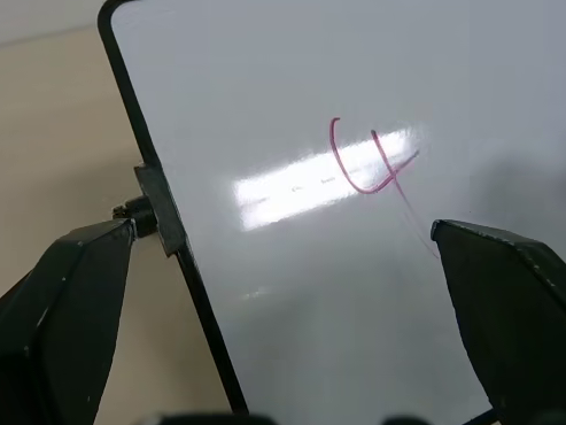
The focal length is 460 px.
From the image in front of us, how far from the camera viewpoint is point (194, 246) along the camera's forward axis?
0.155 meters

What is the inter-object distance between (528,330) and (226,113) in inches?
4.85

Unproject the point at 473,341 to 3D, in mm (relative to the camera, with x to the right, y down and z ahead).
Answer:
(37, 25, 92)

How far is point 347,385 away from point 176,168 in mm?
95

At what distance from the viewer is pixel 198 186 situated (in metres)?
0.159

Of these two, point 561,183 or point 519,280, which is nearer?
point 519,280

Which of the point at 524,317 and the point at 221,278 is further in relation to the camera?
the point at 221,278

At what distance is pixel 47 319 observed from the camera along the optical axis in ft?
0.200

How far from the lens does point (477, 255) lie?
0.091m

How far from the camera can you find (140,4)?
0.165m

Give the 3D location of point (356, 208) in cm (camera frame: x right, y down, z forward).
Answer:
(2.8, -0.2, 17.4)

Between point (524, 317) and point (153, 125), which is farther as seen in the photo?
point (153, 125)

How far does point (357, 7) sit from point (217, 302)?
134 mm

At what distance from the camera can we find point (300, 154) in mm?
173

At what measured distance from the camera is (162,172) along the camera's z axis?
0.509 ft

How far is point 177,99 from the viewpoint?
6.40 inches

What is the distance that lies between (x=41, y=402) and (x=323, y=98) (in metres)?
0.147

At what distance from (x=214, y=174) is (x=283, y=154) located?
0.027 metres

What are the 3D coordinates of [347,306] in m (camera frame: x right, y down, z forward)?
(0.023, 0.033, 0.165)

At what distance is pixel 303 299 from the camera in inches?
6.36

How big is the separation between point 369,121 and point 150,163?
8.7cm
